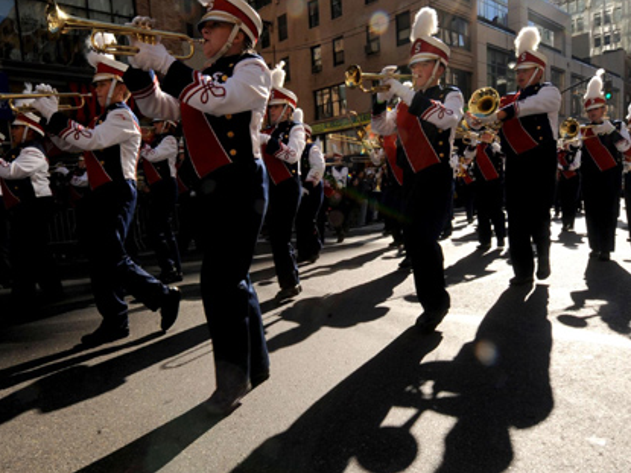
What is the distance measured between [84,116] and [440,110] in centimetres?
376

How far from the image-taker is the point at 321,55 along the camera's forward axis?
116 ft

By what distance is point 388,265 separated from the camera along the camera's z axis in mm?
7578

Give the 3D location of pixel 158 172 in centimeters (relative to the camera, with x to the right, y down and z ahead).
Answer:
(-216, -88, 733)

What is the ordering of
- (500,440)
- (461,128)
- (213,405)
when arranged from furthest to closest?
(461,128) > (213,405) > (500,440)

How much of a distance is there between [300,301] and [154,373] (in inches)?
85.8

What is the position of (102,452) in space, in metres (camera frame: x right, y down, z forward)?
(-1.02, 1.04, 2.55)

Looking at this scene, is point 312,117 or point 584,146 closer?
point 584,146

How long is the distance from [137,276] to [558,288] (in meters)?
4.14

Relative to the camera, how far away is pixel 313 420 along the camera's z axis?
8.82 ft

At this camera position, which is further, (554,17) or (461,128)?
(554,17)

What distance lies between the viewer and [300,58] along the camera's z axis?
1452 inches

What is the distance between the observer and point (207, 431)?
2.67 metres

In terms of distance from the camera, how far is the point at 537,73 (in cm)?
565

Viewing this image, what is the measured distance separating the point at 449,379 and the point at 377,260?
5.04 metres

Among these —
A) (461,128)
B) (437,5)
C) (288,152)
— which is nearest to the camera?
(288,152)

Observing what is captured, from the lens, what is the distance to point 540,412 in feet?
8.43

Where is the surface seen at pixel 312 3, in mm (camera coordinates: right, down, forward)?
(-170, -15918, 35859)

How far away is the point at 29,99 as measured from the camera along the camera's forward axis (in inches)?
243

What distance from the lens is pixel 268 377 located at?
328cm

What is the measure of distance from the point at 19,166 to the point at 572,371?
5.97m

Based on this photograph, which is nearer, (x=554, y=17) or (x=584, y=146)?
(x=584, y=146)

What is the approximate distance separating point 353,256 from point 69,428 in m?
6.35
